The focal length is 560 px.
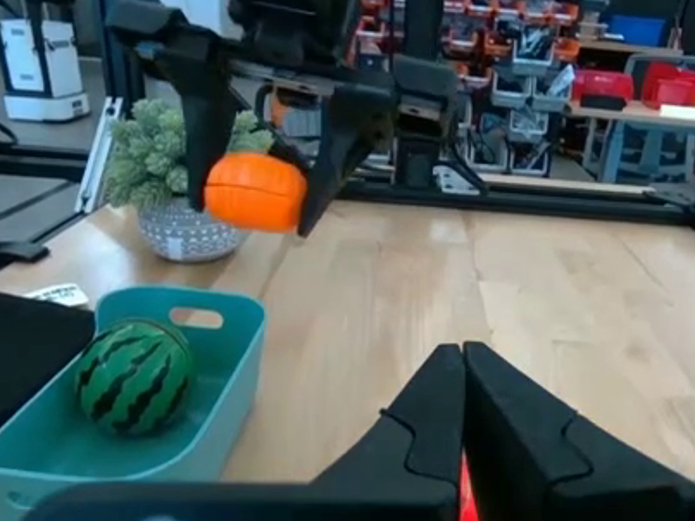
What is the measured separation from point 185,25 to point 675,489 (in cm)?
31.3

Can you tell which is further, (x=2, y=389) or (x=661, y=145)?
(x=661, y=145)

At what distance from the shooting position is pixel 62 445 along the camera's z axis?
0.985 ft

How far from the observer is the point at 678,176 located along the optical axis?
2694 millimetres

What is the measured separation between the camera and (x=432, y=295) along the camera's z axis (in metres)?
0.479

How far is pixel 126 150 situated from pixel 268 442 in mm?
280

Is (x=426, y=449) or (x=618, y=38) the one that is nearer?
(x=426, y=449)

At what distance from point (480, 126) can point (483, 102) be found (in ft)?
0.336

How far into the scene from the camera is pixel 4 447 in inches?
10.49

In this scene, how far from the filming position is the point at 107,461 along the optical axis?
29.7 centimetres

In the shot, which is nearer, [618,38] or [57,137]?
[618,38]

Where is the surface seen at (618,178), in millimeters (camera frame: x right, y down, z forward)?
(1297, -392, 2558)

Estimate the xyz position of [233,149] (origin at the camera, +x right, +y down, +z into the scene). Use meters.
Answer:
(-0.095, -0.094, 0.489)

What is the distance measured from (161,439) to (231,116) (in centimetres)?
18.1

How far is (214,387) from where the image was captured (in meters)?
0.352

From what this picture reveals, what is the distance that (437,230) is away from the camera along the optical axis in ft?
2.038

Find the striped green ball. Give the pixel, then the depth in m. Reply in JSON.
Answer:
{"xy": [135, 376], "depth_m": 0.290}

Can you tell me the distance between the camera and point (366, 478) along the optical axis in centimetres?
5.6
